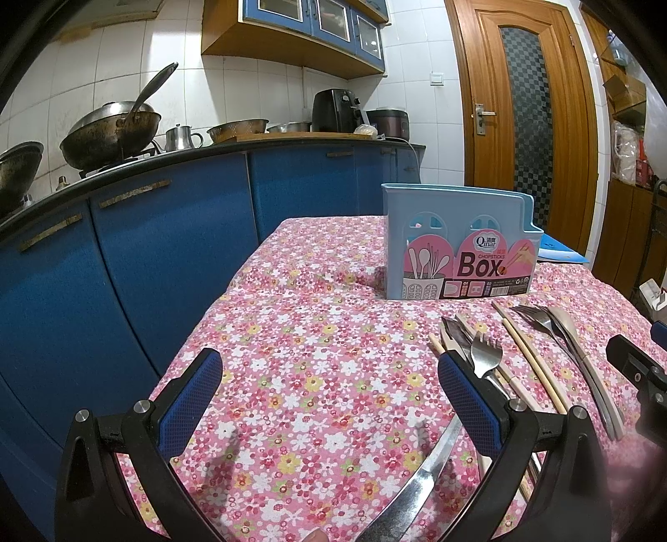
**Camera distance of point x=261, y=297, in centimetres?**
28.1

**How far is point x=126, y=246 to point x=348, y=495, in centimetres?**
51.3

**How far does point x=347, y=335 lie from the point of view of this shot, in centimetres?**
21.0

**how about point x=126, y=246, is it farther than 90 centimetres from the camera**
No

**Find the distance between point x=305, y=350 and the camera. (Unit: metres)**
0.196

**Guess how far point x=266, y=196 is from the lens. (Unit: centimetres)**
62.2

